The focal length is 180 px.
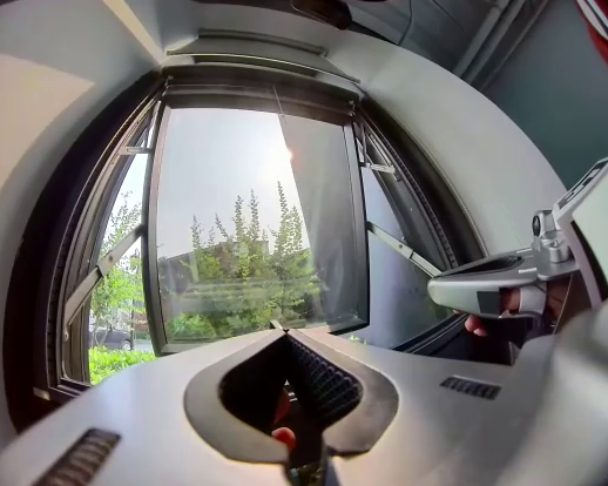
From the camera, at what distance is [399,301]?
22.68 inches

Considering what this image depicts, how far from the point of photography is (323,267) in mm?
590

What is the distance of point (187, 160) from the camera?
1.416 ft

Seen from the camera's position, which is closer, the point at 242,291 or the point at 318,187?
the point at 242,291

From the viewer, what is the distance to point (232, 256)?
0.48 meters

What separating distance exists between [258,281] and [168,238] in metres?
0.28

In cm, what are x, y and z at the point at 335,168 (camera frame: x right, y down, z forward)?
(11.7, -27.5, 62.5)

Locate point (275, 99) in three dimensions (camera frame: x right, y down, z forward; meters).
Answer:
(-0.089, -0.487, 0.496)

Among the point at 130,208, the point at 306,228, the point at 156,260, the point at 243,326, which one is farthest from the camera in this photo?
the point at 306,228

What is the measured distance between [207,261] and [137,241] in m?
0.19

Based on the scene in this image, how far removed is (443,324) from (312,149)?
0.62 meters

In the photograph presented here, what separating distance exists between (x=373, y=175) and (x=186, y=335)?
0.79 m

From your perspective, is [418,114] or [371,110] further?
[371,110]

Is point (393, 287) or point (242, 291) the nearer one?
point (242, 291)

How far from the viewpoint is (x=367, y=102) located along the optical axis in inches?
21.81

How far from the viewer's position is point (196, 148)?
0.44 metres

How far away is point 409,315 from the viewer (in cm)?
53.8

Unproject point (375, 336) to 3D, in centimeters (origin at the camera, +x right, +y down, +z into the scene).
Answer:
(30.2, 39.0, 67.5)

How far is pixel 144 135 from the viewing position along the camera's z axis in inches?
12.70

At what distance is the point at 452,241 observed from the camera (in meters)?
0.34

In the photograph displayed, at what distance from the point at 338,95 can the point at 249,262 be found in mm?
662

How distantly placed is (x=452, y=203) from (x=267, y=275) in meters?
0.53

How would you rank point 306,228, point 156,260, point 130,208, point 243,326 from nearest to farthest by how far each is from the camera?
point 130,208 < point 156,260 < point 243,326 < point 306,228
